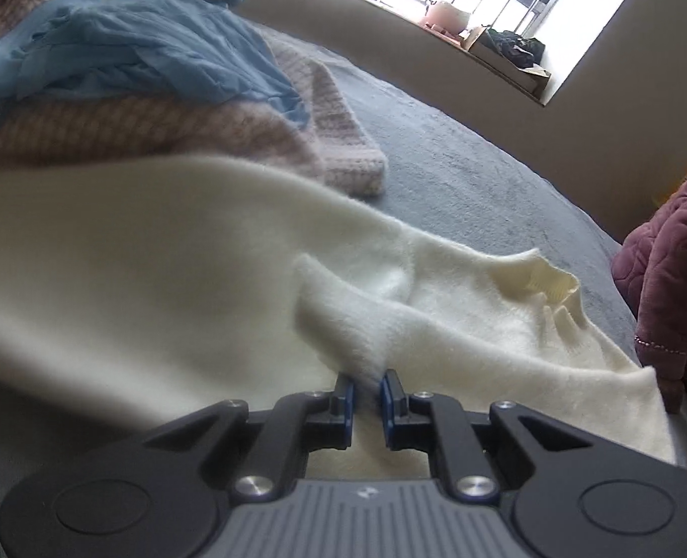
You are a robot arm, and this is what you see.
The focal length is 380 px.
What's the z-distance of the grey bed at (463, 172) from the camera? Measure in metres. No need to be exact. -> 0.53 m
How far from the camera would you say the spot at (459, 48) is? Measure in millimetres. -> 1184 mm
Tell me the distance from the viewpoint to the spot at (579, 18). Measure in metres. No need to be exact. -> 1.14 m
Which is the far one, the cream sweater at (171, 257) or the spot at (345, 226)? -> the spot at (345, 226)
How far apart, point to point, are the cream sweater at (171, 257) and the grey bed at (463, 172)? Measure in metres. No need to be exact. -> 0.46 m
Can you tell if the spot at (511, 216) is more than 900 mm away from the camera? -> no
